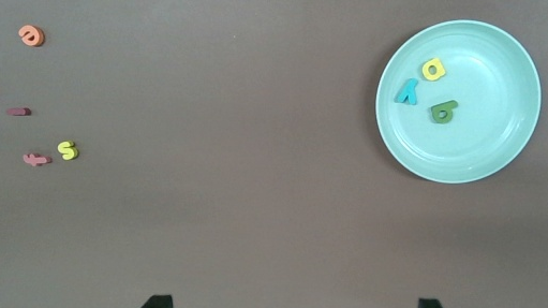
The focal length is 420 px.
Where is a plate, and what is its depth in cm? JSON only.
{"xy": [456, 125], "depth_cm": 53.2}
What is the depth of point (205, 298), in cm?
61.9
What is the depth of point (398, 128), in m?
0.534
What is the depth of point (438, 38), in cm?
50.3
